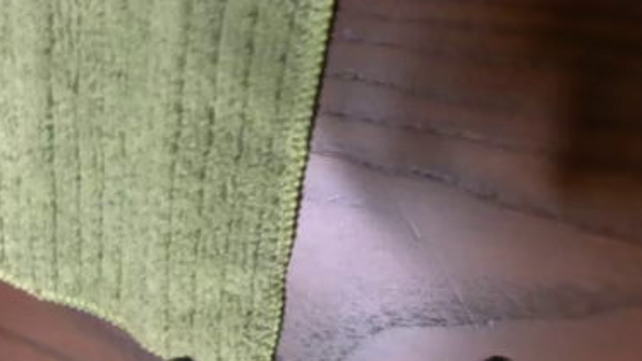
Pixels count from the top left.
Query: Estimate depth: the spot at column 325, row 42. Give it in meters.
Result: Approximately 0.124 m.
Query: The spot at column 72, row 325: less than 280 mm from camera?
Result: Yep
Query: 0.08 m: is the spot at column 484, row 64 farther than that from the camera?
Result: Yep
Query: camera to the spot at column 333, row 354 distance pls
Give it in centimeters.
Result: Looks like 15.1 cm.
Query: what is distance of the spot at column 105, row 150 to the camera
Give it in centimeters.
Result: Close to 15.3 cm.
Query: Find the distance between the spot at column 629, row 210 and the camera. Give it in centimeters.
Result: I'd say 11.4 cm.
